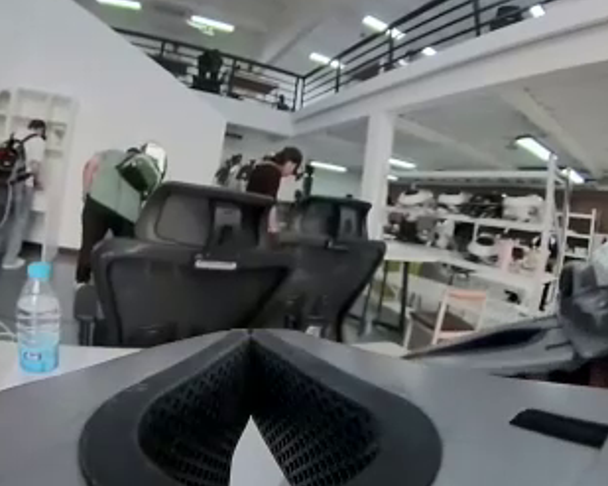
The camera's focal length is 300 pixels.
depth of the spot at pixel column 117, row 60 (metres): 2.50
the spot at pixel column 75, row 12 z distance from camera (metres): 2.10
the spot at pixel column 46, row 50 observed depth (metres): 2.02
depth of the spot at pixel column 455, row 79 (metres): 2.72
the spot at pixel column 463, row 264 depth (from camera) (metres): 2.69
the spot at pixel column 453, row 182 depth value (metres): 3.30
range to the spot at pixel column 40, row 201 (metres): 2.21
